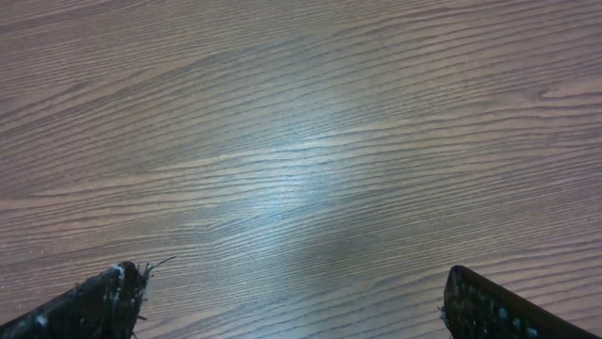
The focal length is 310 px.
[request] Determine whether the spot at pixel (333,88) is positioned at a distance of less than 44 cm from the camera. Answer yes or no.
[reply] Yes
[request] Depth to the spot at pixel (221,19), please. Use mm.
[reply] Its depth is about 362 mm.
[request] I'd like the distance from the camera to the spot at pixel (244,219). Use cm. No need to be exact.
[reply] Its depth is about 33 cm.
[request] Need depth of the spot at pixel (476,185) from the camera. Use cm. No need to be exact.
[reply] 33 cm, roughly.
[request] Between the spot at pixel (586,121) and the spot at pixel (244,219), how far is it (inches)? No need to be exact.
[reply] Looks like 15 in.
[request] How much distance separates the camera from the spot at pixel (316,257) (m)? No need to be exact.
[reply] Maybe 0.33 m.
